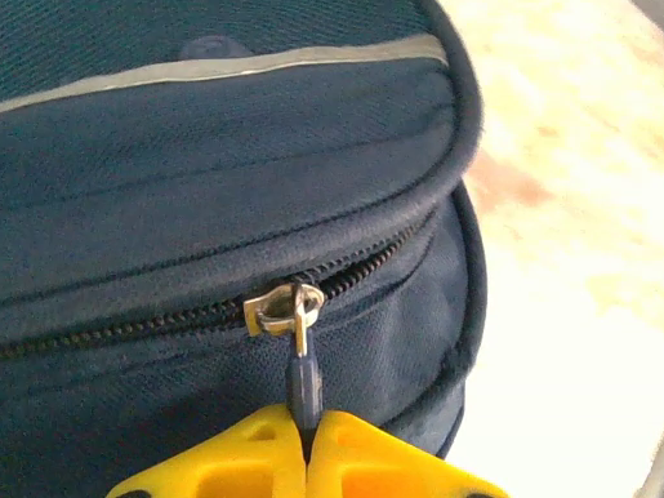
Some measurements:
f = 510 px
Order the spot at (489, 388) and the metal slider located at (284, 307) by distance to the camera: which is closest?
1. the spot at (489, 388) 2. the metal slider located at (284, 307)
2.
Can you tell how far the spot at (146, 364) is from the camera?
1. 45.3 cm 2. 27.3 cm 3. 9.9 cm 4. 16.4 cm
3.
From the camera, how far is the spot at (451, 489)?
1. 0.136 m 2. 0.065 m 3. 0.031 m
2.
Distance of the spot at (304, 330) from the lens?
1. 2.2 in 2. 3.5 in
2.
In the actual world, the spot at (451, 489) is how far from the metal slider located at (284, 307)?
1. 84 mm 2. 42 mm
2.
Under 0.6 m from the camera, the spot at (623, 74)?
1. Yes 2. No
1.
